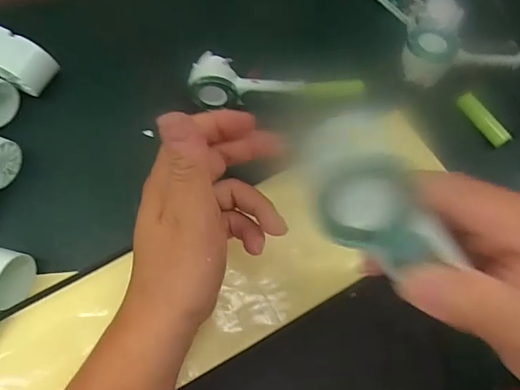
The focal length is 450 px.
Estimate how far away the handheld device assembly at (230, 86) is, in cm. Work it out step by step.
Endpoints: (193, 63), (360, 95)
Physical size: about 14.0 cm
Size in pixels = sqrt((360 - 193)^2 + (95 - 63)^2) = 170 px
Distance = focal length * physical size / size in pixels = 450 * 14.0 / 170 = 37.1 cm
